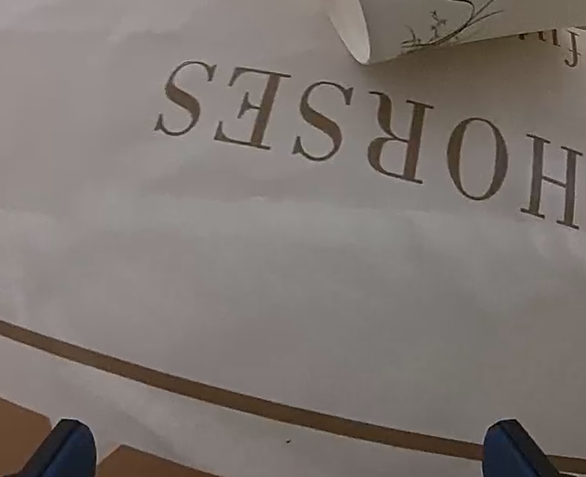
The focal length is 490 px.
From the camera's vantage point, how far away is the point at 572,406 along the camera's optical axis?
0.126m

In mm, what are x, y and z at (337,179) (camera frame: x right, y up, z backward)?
(13, 18, -145)

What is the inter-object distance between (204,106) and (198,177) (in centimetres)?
2.5

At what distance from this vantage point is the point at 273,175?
146mm

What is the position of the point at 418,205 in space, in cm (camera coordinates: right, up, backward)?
(3.8, 1.0, -14.2)

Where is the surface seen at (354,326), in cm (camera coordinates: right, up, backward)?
(1.7, -2.5, -13.4)

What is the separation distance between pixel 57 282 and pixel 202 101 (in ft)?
0.245

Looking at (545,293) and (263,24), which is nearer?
(545,293)

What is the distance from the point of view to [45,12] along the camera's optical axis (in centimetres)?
16.8

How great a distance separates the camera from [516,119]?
0.148 m

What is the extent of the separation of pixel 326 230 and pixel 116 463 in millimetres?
94

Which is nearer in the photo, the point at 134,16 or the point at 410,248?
the point at 410,248

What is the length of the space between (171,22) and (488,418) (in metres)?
0.170

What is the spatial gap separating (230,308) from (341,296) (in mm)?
32

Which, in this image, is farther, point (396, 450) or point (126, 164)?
point (126, 164)

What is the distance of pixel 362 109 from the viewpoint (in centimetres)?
15.0

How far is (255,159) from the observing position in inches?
5.79

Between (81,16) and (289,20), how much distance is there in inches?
3.28

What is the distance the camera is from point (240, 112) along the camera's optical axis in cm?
15.1

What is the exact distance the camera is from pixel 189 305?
0.137 m

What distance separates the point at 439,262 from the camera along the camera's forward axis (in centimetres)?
13.8
